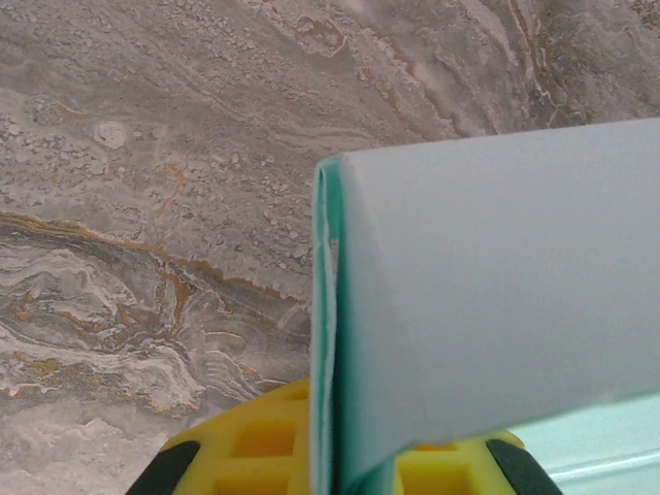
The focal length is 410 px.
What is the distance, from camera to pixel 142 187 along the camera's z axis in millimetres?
149

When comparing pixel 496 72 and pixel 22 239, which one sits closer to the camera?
pixel 22 239

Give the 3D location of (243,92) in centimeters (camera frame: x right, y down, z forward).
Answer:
(-3.7, -6.3, 16.2)

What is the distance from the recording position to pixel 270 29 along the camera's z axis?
0.546 ft

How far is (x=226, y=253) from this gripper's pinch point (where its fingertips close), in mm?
86

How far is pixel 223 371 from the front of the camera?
0.515 feet

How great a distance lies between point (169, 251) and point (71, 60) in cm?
7.6

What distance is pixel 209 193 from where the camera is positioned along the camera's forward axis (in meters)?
0.157

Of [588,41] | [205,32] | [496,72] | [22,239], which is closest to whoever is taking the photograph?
[22,239]

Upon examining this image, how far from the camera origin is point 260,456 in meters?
0.064

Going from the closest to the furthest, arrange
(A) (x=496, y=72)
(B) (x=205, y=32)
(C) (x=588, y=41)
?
1. (B) (x=205, y=32)
2. (A) (x=496, y=72)
3. (C) (x=588, y=41)

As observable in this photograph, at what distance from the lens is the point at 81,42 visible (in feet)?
0.472

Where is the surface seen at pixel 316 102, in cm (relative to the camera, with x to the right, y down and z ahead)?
(-0.8, -6.2, 17.2)

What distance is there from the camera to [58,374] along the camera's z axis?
0.139 m

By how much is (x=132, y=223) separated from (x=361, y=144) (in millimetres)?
98

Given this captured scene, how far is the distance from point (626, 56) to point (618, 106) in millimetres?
32

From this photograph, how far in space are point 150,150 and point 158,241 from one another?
0.113 feet

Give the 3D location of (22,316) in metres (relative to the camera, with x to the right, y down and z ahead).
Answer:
(-0.106, 0.023, 0.136)

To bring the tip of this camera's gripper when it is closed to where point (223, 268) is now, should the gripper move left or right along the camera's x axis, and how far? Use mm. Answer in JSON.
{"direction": "left", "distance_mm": 45}

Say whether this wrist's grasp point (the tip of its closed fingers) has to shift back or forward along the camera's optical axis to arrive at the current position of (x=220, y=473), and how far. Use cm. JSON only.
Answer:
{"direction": "back", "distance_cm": 3.7}

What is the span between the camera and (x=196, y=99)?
0.513 ft

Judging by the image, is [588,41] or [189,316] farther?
[588,41]

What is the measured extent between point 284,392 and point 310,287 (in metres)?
0.089

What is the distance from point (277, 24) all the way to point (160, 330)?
0.433ft

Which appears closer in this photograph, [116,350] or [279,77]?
[116,350]

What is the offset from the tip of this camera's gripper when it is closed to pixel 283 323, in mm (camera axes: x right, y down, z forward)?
(-22, -4, 72)

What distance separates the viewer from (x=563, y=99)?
0.716 ft
